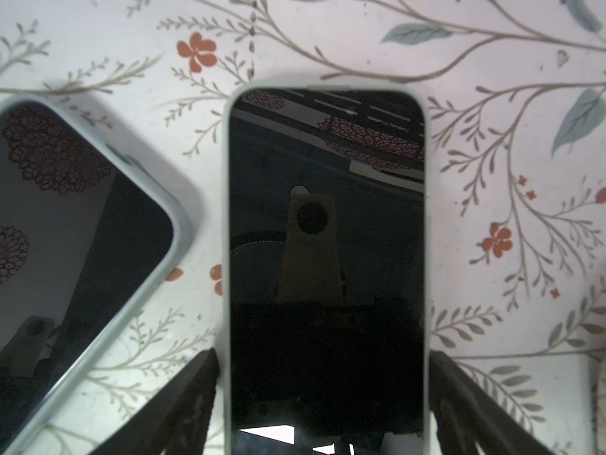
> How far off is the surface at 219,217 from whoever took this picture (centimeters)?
The depth is 10.4 cm.
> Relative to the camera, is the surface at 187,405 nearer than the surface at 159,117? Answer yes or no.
yes
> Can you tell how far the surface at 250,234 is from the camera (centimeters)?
Its depth is about 9.8 cm.
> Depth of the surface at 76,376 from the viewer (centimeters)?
It's 10.3 cm away.
